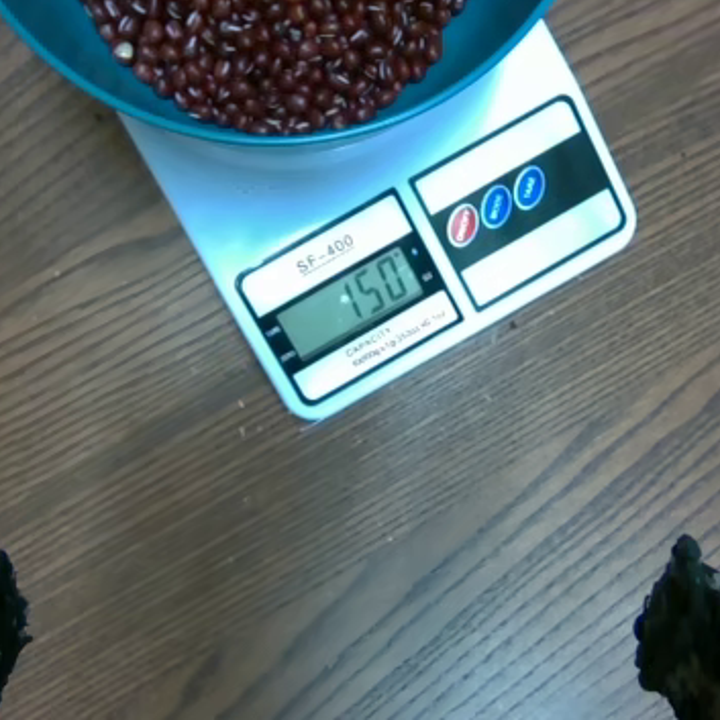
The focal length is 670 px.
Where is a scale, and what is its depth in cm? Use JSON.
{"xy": [382, 239], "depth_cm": 24.2}
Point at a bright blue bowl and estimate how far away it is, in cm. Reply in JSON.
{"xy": [470, 35], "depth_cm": 20.4}
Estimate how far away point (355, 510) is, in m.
0.26
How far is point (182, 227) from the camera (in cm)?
23.7
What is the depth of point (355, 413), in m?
0.26
